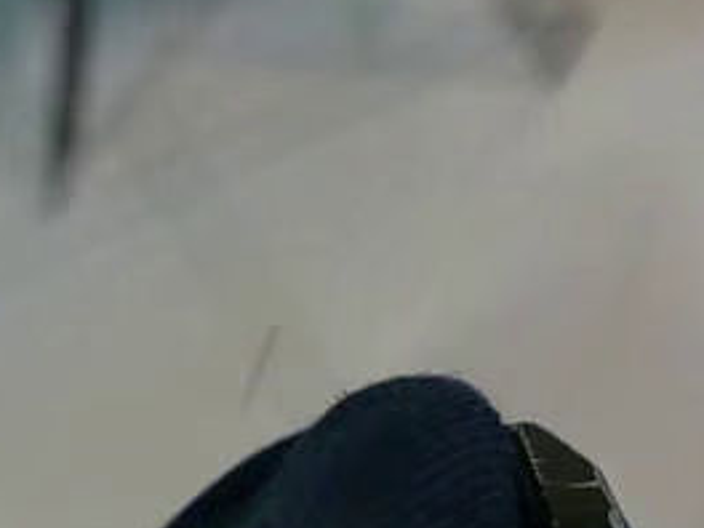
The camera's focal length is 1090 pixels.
Depth to the spot at 681,340, please. (Unit: cm) Format: JSON
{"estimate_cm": 83.8}

Identify the one closer to the camera: the spot at 20,340 or the spot at 401,390. Format: JSON
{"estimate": "spot at 401,390"}

Find the real distance, not the image one, between the spot at 492,470 and the spot at 20,340. (Unit: cm) Format: JSON
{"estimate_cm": 81.5}

